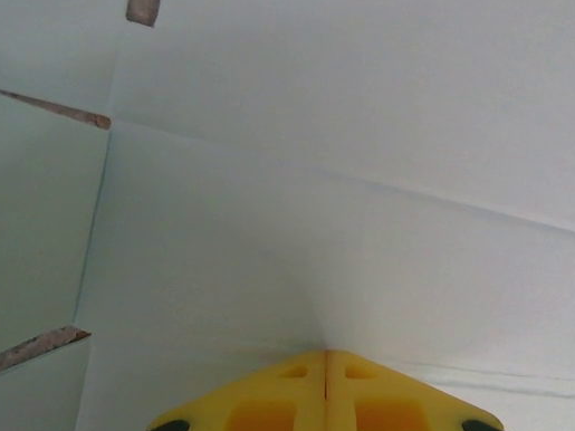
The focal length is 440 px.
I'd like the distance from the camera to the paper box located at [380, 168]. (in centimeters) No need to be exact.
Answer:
9 cm
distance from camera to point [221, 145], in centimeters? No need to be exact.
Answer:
9 cm
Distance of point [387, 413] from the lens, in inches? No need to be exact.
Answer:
3 in
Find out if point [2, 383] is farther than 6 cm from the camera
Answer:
Yes
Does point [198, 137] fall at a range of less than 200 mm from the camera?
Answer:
Yes
